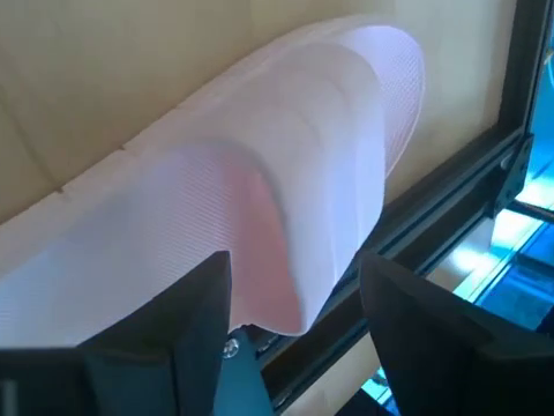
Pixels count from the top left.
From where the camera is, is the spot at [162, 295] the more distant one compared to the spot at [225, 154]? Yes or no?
no
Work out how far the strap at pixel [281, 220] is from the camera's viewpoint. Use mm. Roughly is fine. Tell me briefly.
Approximately 136 mm.
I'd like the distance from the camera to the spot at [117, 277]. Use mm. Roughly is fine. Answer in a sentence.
The depth is 141 mm.
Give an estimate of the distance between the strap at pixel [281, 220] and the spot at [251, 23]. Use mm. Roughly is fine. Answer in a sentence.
My estimate is 88 mm.
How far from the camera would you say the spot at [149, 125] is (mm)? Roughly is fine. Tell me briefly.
Roughly 147 mm from the viewpoint.
